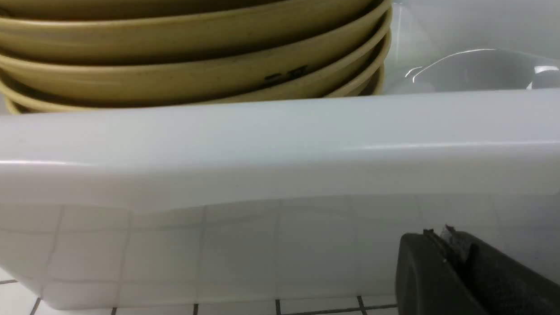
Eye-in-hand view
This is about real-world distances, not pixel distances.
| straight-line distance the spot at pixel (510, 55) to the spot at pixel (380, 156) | 202 millimetres. |
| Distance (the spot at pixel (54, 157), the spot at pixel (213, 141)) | 46 millimetres. |
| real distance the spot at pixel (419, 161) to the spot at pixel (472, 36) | 351 millimetres. |
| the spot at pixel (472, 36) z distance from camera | 406 millimetres. |
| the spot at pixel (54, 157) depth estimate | 118 millimetres. |
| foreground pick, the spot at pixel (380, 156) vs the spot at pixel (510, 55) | The spot at pixel (380, 156). |
